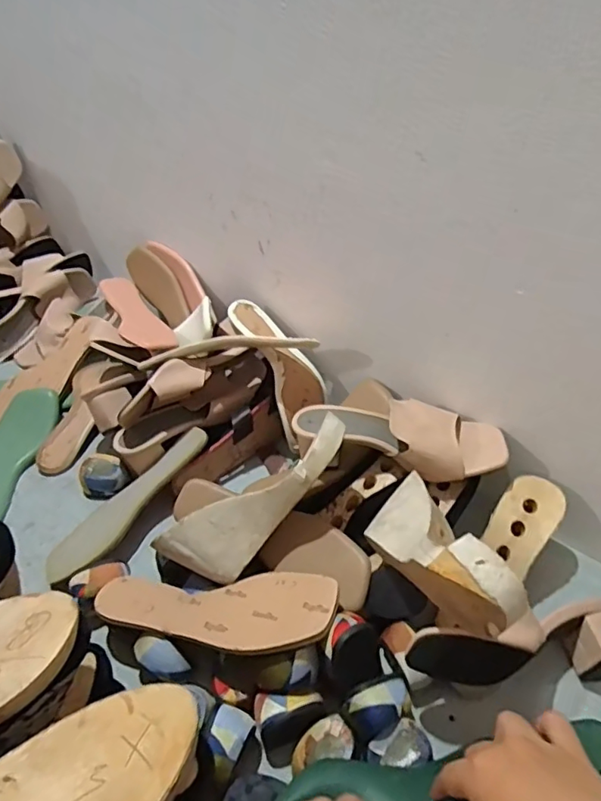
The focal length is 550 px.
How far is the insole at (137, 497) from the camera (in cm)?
67.6
